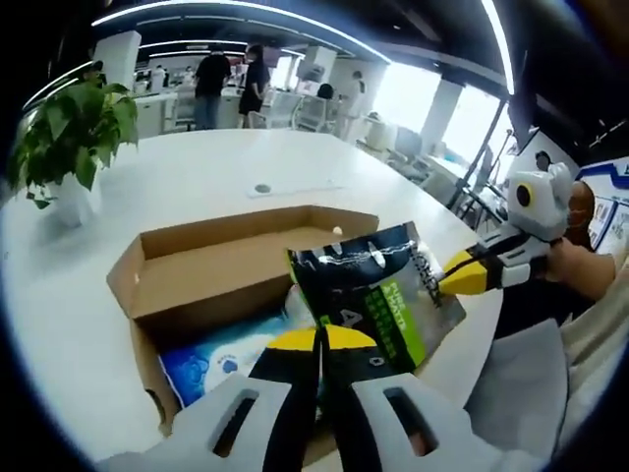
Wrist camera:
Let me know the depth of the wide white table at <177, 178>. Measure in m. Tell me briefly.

Estimated at 0.420 m.

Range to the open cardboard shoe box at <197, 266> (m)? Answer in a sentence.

The camera is 0.213 m from the open cardboard shoe box at <197, 266>.

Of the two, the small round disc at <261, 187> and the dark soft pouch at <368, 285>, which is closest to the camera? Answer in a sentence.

The dark soft pouch is nearer.

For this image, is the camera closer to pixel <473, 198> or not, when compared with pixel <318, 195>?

no

